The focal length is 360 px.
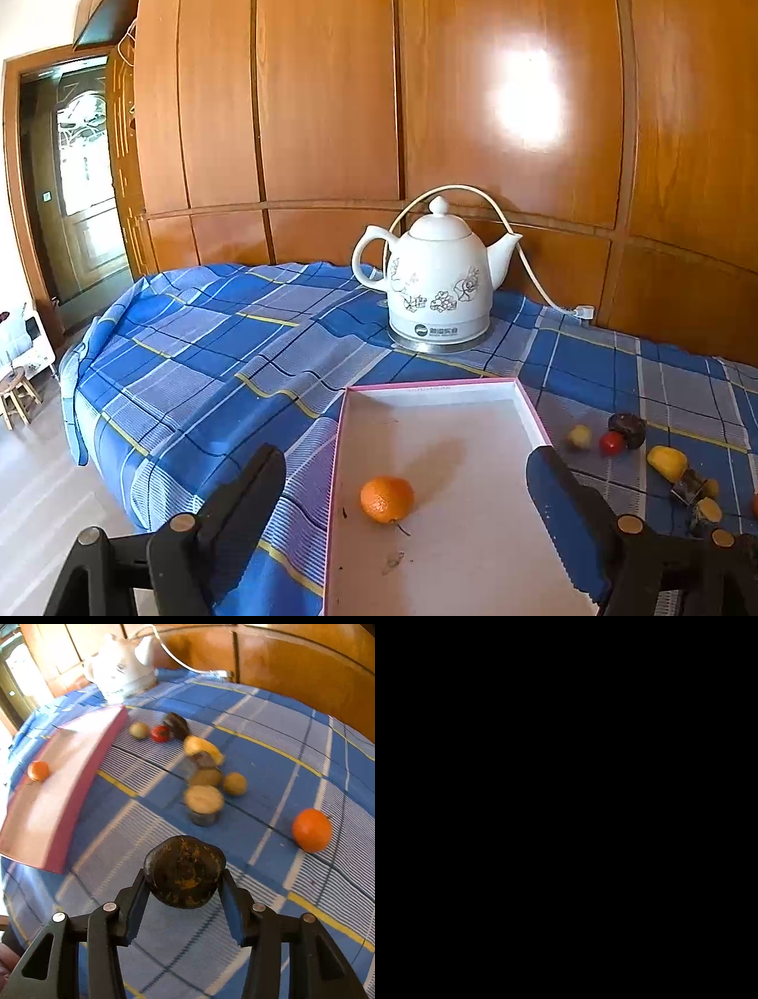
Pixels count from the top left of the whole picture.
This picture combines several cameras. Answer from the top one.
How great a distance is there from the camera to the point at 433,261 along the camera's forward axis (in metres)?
0.45

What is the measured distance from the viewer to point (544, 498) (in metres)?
0.09

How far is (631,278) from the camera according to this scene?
483 millimetres

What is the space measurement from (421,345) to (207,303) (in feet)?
1.58

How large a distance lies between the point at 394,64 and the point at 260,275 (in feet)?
1.77

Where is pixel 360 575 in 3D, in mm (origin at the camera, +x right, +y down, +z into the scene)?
(-17, 191, 208)

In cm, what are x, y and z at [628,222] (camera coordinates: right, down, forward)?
(38.5, -14.6, 45.5)

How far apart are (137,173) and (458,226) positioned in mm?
2305

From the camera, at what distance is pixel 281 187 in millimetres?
795

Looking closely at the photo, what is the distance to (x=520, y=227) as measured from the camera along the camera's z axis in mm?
559

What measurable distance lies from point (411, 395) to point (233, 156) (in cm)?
79.2

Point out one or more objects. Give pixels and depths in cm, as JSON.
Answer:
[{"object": "white kettle", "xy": [437, 286], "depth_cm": 44.6}, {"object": "pink-rimmed tray", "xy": [437, 389], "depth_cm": 37.2}, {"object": "wood panelled wall", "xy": [466, 87], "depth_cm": 50.8}]

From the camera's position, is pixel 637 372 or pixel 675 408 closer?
pixel 675 408

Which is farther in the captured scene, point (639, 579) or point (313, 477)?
point (313, 477)

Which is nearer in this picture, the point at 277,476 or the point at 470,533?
the point at 277,476

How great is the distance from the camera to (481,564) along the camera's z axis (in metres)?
0.21

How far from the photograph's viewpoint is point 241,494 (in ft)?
0.27

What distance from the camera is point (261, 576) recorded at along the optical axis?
0.20 m
